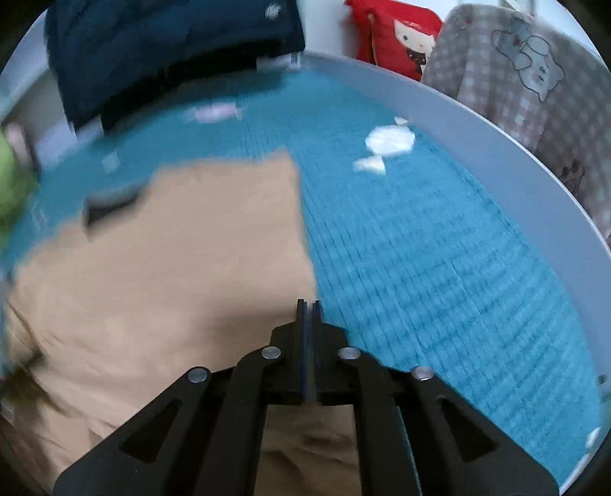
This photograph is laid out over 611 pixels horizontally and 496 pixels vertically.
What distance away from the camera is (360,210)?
0.217m

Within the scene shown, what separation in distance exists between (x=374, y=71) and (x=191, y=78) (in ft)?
1.409

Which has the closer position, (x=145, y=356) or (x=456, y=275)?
(x=145, y=356)

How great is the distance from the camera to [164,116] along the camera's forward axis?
451 millimetres

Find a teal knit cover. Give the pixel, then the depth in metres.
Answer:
(439, 267), 0.175 metres

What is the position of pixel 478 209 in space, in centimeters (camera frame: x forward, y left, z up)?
(21.2, -19.6, 4.4)

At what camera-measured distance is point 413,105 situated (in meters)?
0.291

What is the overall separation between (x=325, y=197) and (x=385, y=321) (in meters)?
0.132

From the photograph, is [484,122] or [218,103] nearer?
[484,122]

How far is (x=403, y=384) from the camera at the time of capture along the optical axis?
0.066 meters

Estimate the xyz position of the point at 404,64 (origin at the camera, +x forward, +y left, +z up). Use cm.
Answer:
(55.5, -33.1, 61.6)

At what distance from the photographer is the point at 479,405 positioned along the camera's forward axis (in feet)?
0.341

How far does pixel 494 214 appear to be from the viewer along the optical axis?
206 mm

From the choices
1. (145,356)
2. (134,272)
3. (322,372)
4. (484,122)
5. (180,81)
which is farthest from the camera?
(180,81)

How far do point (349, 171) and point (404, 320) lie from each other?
172mm

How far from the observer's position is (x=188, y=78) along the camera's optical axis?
1.366 feet

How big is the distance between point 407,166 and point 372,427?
277 millimetres

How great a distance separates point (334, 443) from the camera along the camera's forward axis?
0.297 ft
